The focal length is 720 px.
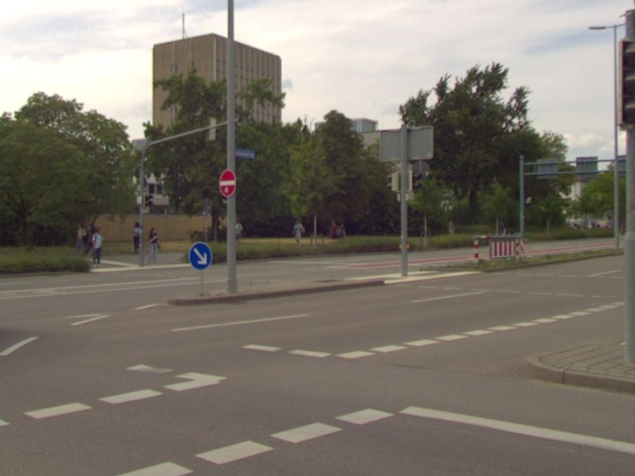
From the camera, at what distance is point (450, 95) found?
260ft

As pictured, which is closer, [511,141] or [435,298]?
[435,298]

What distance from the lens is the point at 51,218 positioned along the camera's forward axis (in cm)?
3206

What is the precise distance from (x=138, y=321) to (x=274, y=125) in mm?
39586

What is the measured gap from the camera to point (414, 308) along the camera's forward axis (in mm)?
13915

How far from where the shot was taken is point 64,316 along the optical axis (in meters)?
12.7

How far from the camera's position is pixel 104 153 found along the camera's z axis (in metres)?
39.0

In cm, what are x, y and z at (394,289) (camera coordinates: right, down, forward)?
(181, 123, 1814)

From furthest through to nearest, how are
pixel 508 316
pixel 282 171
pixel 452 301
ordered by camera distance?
pixel 282 171
pixel 452 301
pixel 508 316

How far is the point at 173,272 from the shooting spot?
1139 inches

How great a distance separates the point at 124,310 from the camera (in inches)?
547

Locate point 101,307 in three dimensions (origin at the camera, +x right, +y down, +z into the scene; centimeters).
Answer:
(-444, 139, 1451)

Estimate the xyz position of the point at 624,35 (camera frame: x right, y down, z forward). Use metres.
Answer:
(2.93, -1.91, 7.40)

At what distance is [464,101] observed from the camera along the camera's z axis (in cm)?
7883

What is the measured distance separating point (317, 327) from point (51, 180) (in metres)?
25.4

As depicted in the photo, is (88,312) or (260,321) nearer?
(260,321)

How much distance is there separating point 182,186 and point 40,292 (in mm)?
32360

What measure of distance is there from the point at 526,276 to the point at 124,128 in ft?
67.8

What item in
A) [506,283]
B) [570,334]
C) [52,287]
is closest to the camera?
[570,334]

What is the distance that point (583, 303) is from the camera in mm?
14683

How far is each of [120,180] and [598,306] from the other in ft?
83.7

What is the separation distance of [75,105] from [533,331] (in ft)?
99.2
